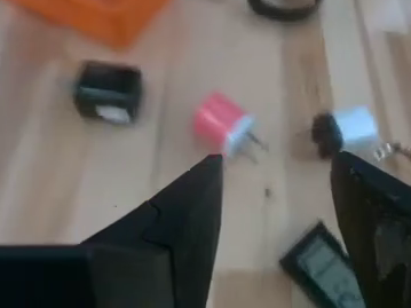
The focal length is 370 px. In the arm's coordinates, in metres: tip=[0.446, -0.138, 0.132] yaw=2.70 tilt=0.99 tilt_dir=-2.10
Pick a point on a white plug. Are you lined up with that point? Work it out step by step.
White plug: at (348, 129)
Spot straight below the gripper: (235, 275)
Gap right in the picture ≈ 0.072 m
Gap up in the picture ≈ 0.086 m
Picture right, in the arm's axes = (cos(yaw), sin(yaw)) = (cos(2.70), sin(2.70)) = (-0.904, 0.427)
Picture up, in the arm's axes = (-sin(yaw), cos(yaw)) = (-0.427, -0.904)
Move = gap right * picture right + gap up * picture up = 0.072 * (-0.904, 0.427) + 0.086 * (-0.427, -0.904) = (-0.102, -0.047) m
New position = tip + move = (0.446, -0.138) + (-0.102, -0.047) = (0.344, -0.185) m
Length of the move = sqrt((-0.102)^2 + (-0.047)^2) = 0.112 m
Lined up (within 0.02 m)? 0.112 >= 0.02, so no
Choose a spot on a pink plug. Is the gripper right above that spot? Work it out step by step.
Pink plug: at (221, 123)
Spot straight below the gripper: (235, 275)
Gap right in the picture ≈ -0.013 m
Gap up in the picture ≈ 0.084 m
Picture right, in the arm's axes = (cos(yaw), sin(yaw)) = (cos(2.70), sin(2.70)) = (-0.904, 0.427)
Picture up, in the arm's axes = (-sin(yaw), cos(yaw)) = (-0.427, -0.904)
Move = gap right * picture right + gap up * picture up = -0.013 * (-0.904, 0.427) + 0.084 * (-0.427, -0.904) = (-0.024, -0.081) m
New position = tip + move = (0.446, -0.138) + (-0.024, -0.081) = (0.422, -0.219) m
Length of the move = sqrt((-0.024)^2 + (-0.081)^2) = 0.084 m
Lined up (within 0.02 m)? 0.084 >= 0.02, so no
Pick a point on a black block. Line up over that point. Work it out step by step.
Black block: at (108, 92)
Spot straight below the gripper: (235, 275)
Gap right in the picture ≈ -0.087 m
Gap up in the picture ≈ 0.098 m
Picture right, in the arm's axes = (cos(yaw), sin(yaw)) = (cos(2.70), sin(2.70)) = (-0.904, 0.427)
Picture up, in the arm's axes = (-sin(yaw), cos(yaw)) = (-0.427, -0.904)
Move = gap right * picture right + gap up * picture up = -0.087 * (-0.904, 0.427) + 0.098 * (-0.427, -0.904) = (0.037, -0.126) m
New position = tip + move = (0.446, -0.138) + (0.037, -0.126) = (0.483, -0.264) m
Length of the move = sqrt(0.037^2 + (-0.126)^2) = 0.131 m
Lined up before the move (within 0.02 m)? 0.131 >= 0.02, so no
